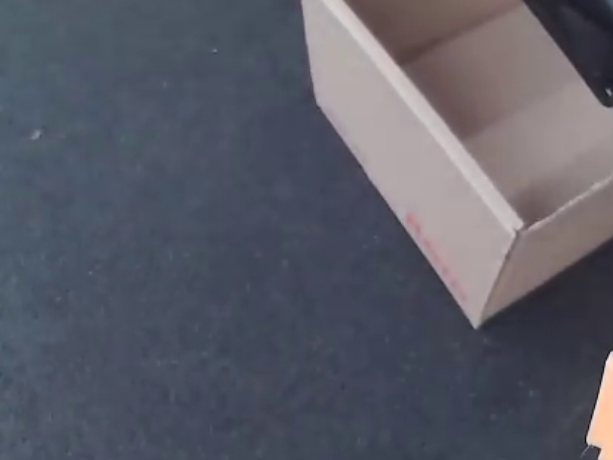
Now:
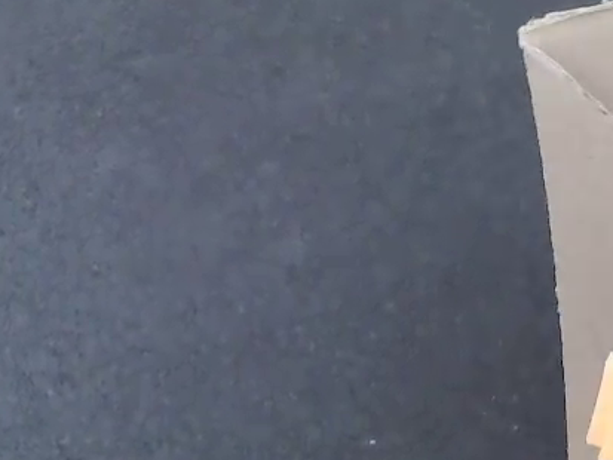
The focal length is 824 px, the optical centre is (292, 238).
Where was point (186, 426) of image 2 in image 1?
[83, 73]
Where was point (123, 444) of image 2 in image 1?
[41, 96]
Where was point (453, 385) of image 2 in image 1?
[268, 7]
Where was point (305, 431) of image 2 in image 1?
[166, 54]
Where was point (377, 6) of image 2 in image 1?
out of view
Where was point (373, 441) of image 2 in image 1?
[216, 49]
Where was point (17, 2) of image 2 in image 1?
out of view
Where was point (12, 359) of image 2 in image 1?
out of view
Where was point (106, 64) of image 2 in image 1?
out of view
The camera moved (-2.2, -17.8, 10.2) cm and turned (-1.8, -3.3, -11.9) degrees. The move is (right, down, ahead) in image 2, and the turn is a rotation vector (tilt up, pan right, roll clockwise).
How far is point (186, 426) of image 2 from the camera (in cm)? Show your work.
Match in image 1: (83, 73)
Lens distortion: too large to triangulate
Estimated depth ≈ 28.6 cm
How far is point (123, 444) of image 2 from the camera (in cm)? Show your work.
Match in image 1: (41, 96)
Lens distortion: too large to triangulate
Estimated depth ≈ 28.3 cm
